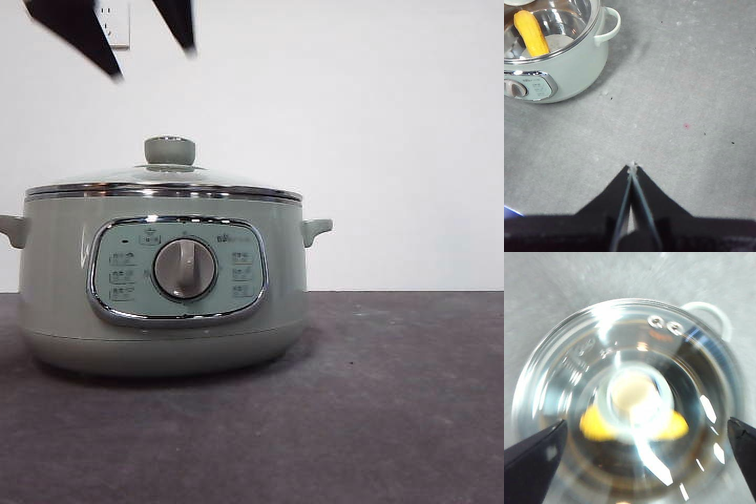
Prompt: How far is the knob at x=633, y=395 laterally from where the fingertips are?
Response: 1.2 cm to the left.

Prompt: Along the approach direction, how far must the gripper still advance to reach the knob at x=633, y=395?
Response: 6.2 cm.

